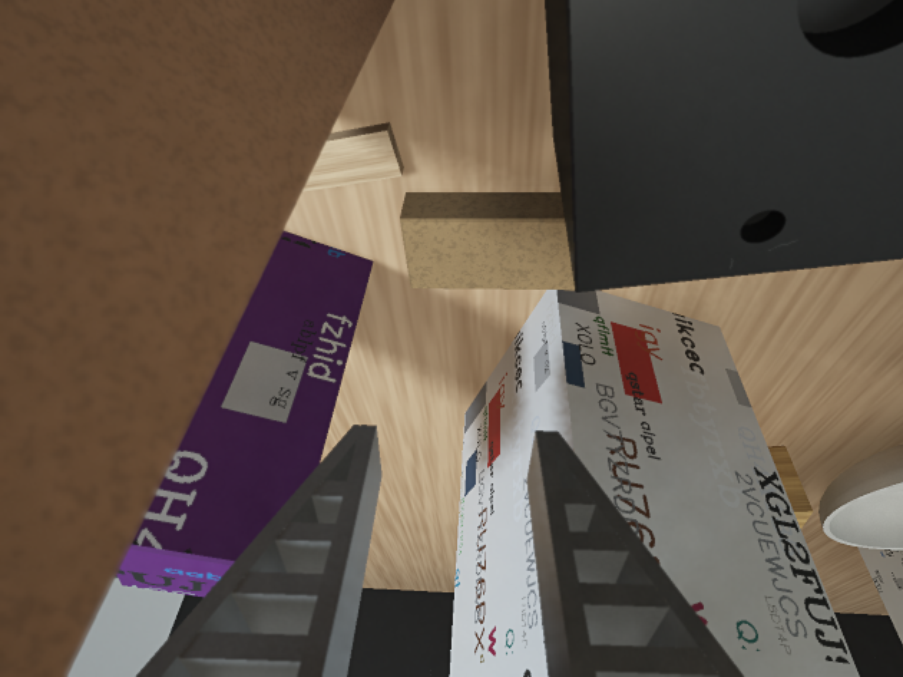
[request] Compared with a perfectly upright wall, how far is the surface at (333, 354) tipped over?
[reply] around 0°
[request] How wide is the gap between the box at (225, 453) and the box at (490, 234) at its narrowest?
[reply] around 0.016 m
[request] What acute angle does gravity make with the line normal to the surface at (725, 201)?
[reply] around 0°
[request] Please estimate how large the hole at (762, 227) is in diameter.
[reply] around 0.007 m
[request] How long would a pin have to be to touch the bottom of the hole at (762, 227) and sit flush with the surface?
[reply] around 0.006 m
